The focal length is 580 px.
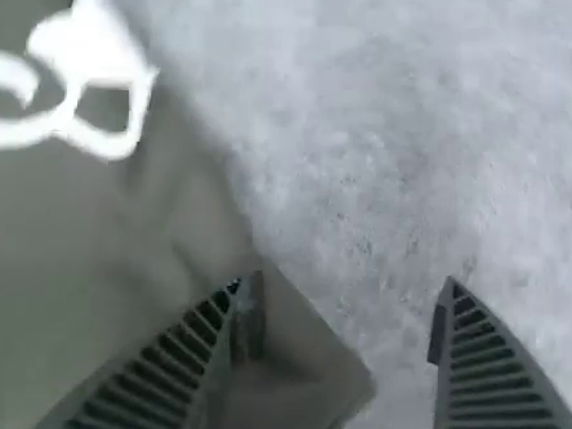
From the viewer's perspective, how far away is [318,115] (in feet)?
0.62

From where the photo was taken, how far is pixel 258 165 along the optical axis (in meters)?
0.18

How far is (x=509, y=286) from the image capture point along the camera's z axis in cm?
20.2

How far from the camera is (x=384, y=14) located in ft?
0.67

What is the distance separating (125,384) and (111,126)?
9.0cm

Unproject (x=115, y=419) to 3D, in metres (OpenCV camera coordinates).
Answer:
(-0.025, 0.030, 0.088)

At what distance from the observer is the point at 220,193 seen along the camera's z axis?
17.2 centimetres

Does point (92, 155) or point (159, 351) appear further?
point (92, 155)

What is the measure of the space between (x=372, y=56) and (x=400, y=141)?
31mm

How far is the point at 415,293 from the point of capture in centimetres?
19.0

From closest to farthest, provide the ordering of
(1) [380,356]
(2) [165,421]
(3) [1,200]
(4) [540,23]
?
(2) [165,421] → (3) [1,200] → (1) [380,356] → (4) [540,23]

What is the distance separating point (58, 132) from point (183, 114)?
35 mm

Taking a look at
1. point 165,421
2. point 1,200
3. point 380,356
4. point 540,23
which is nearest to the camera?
point 165,421

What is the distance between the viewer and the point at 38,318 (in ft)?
0.47

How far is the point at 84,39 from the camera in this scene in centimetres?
16.6

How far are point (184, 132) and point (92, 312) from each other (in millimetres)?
57

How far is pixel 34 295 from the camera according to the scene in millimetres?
147

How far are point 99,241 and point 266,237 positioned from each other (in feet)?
0.16

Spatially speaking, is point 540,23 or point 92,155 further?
point 540,23

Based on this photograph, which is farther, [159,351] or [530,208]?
[530,208]

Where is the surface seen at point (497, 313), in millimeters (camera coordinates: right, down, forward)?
(72, 34, 197)

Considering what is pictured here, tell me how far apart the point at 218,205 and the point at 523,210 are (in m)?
0.11

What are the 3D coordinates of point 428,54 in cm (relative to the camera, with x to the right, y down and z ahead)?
(5.2, -5.8, 20.7)
